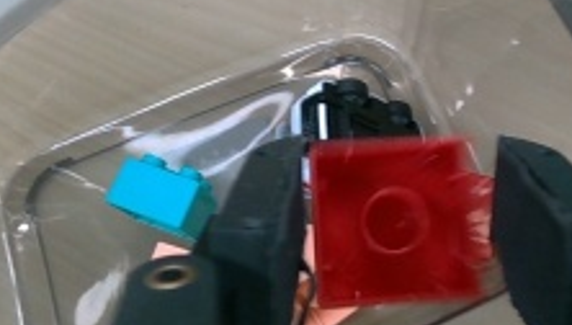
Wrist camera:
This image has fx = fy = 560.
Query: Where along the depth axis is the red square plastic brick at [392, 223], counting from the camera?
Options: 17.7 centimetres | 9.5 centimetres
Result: 9.5 centimetres
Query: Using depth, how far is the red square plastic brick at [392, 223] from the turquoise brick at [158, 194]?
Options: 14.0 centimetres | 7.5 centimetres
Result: 14.0 centimetres
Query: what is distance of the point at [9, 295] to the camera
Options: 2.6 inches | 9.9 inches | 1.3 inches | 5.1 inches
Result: 9.9 inches
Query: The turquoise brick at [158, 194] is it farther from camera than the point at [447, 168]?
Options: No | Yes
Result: Yes
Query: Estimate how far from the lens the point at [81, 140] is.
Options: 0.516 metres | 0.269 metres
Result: 0.269 metres
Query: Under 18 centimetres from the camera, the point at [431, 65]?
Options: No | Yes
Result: No
